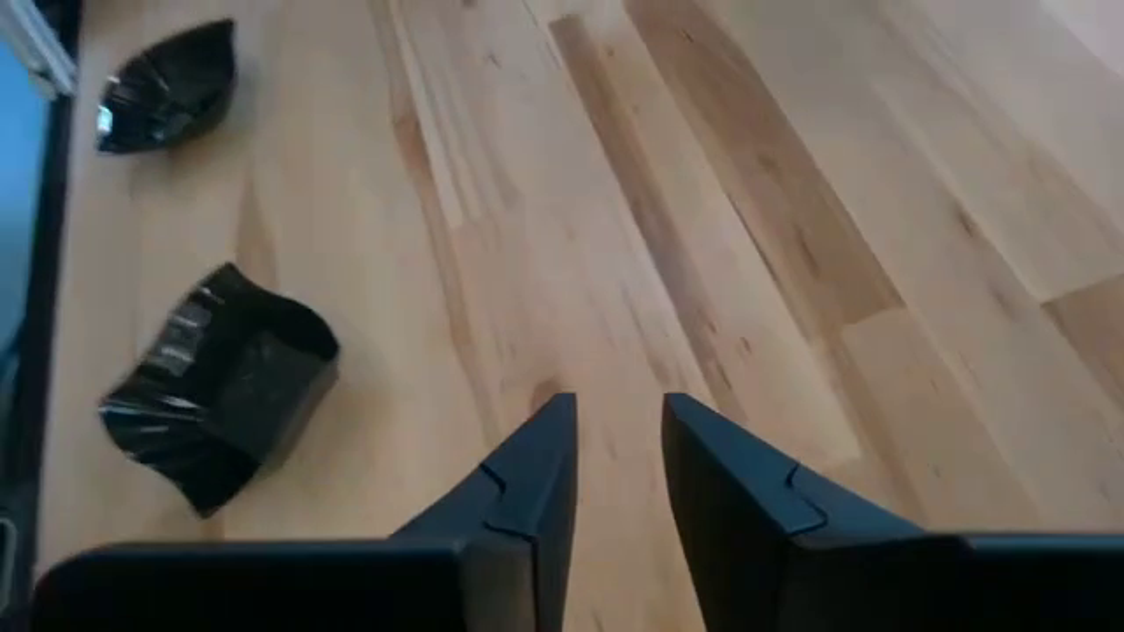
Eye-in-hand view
Tell me the width of the small glossy black wavy-edged dish at (169, 90) in the real world.
8.8 cm

Estimate the distance between the camera and the small glossy black wavy-edged dish at (169, 90).
34.8 cm

